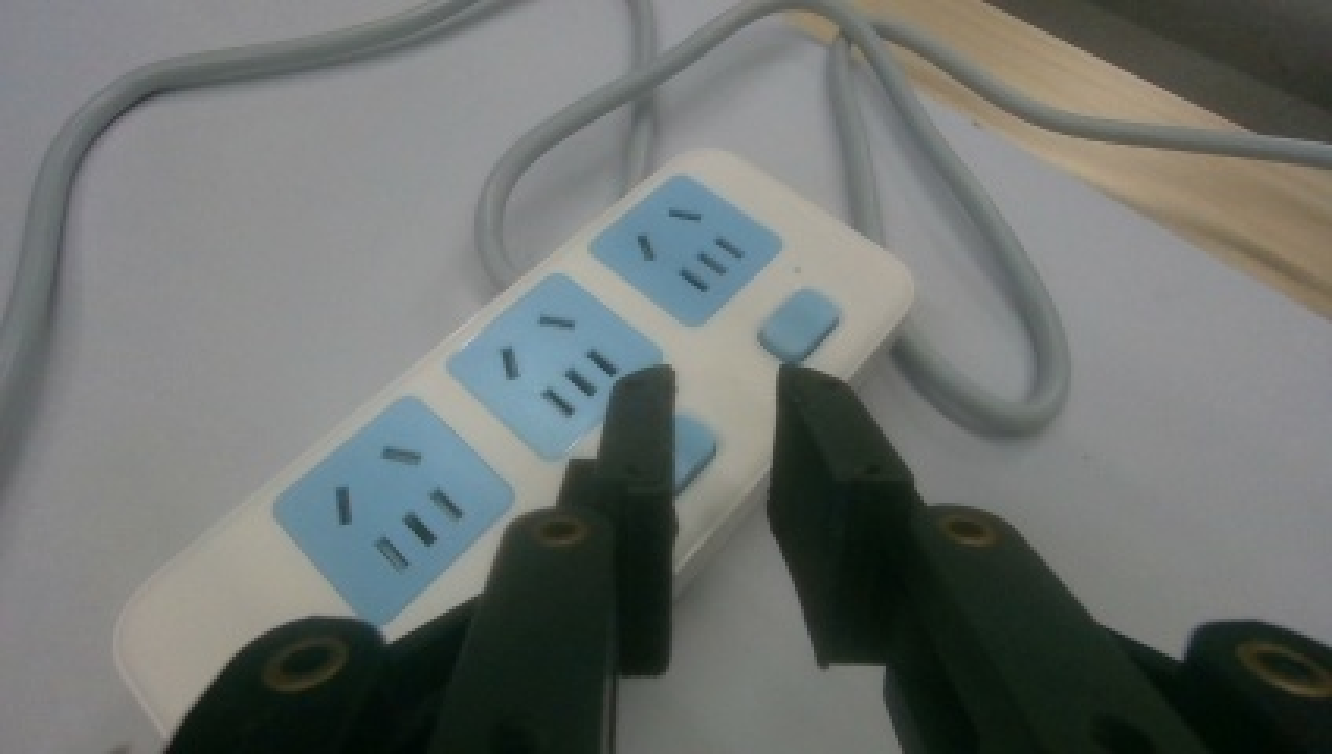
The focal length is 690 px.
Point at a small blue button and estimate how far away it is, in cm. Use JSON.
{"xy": [805, 318], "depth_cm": 15.0}
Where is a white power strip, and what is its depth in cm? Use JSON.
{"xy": [714, 281], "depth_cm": 15.5}
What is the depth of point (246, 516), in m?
0.127
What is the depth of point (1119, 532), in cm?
16.1
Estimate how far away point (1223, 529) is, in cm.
16.2
